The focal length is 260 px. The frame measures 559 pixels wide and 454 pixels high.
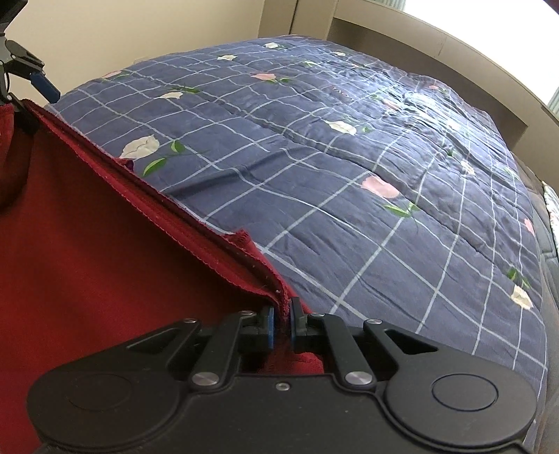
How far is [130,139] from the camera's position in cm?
26.8

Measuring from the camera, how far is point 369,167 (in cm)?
30.3

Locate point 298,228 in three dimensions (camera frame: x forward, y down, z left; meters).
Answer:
(0.221, -0.009, -0.013)

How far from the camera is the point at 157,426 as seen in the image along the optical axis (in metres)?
0.037

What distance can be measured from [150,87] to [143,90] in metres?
0.015

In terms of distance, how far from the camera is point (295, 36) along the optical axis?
2.870 ft

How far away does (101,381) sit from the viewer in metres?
0.045

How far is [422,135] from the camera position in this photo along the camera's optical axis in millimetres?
419

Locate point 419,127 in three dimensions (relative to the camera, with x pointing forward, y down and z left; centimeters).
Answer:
(43.7, -22.5, -27.4)

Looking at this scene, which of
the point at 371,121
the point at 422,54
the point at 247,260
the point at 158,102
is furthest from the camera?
the point at 422,54

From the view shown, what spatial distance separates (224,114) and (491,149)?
68.1cm

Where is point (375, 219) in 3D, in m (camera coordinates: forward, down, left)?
(0.245, -0.020, -0.091)

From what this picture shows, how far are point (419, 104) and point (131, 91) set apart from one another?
69.0 centimetres

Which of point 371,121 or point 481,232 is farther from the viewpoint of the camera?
point 371,121

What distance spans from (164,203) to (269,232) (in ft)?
0.299

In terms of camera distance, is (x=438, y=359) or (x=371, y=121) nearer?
(x=438, y=359)

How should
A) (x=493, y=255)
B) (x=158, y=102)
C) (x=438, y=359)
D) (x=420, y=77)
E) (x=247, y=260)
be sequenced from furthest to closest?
(x=420, y=77) → (x=158, y=102) → (x=493, y=255) → (x=247, y=260) → (x=438, y=359)

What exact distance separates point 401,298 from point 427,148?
31.9cm

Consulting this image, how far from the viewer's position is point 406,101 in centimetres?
56.5

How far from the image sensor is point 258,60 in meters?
0.530

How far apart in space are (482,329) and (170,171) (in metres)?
0.356

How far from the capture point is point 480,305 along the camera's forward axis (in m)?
0.208

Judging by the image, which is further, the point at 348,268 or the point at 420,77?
the point at 420,77
